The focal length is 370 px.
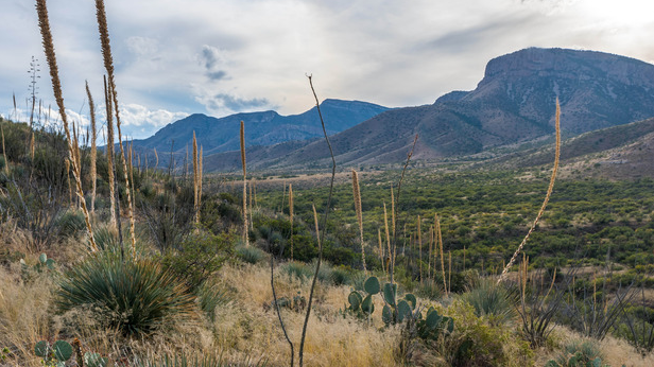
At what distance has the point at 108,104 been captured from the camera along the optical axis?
405 cm

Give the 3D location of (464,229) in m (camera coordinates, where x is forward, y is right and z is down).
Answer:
(24.92, 9.42, 3.17)

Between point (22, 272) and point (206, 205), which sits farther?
point (206, 205)

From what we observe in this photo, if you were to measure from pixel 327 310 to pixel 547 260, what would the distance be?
55.1 ft

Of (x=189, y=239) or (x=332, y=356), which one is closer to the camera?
(x=332, y=356)

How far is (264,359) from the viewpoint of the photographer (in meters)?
3.49

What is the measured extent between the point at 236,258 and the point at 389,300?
3.96 m

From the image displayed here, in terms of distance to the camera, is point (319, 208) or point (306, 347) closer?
point (306, 347)

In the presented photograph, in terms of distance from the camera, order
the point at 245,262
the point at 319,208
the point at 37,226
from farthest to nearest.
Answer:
the point at 319,208 > the point at 245,262 > the point at 37,226

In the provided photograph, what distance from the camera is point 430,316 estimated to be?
504 centimetres

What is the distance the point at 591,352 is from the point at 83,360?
5.29m

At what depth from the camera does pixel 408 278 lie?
10833 mm

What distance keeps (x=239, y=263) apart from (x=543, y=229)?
78.2ft

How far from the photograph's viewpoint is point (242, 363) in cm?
301

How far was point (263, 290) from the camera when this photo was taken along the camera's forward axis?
23.6 ft

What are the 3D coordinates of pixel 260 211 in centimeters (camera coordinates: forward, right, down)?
(1946, -340, 147)

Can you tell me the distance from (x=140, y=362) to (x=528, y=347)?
4.34m

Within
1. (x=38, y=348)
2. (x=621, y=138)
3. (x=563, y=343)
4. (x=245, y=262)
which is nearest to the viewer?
(x=38, y=348)

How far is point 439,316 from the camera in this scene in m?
5.08

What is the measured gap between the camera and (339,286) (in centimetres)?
852

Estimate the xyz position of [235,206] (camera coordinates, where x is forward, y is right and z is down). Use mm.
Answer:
(16236, -3927, 997)

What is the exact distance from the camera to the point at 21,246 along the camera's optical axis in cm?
702

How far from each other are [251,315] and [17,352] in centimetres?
231
